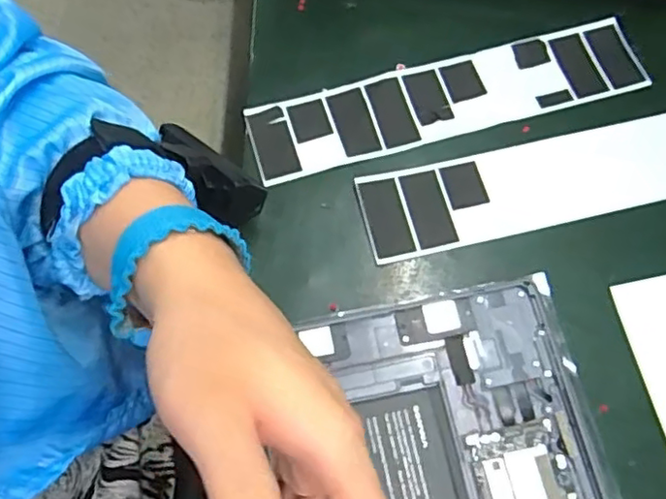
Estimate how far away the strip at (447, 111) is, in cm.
41.4
